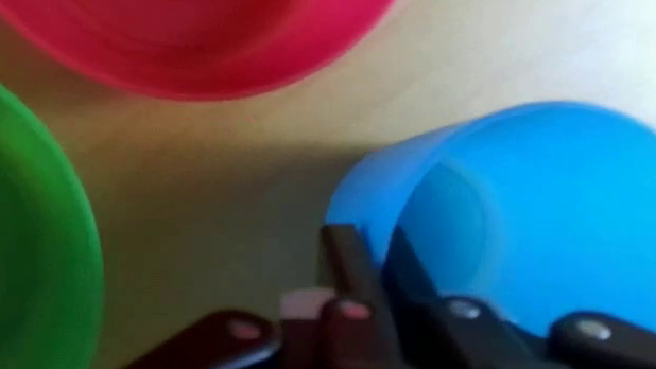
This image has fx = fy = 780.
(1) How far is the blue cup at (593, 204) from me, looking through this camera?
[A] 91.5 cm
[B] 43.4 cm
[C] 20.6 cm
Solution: [C] 20.6 cm
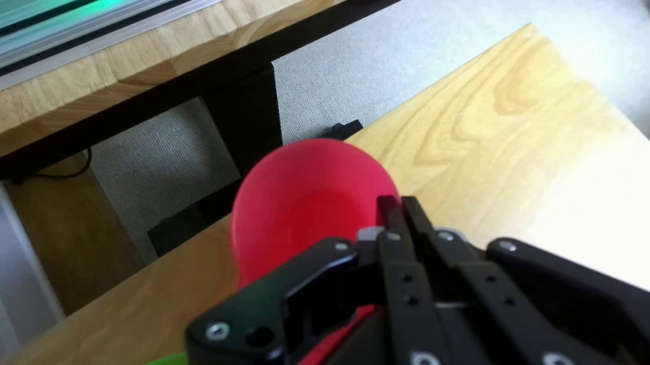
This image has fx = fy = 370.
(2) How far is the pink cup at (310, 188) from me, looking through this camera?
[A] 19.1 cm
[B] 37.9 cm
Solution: [A] 19.1 cm
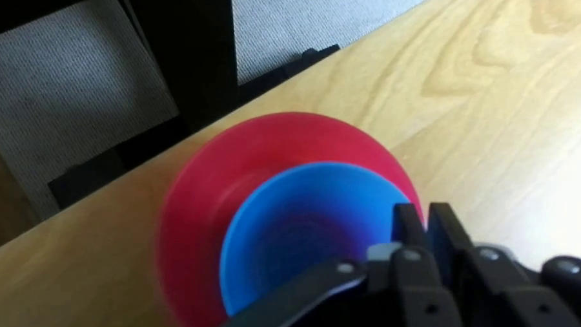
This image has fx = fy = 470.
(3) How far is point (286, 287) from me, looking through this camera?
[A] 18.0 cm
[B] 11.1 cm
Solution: [B] 11.1 cm
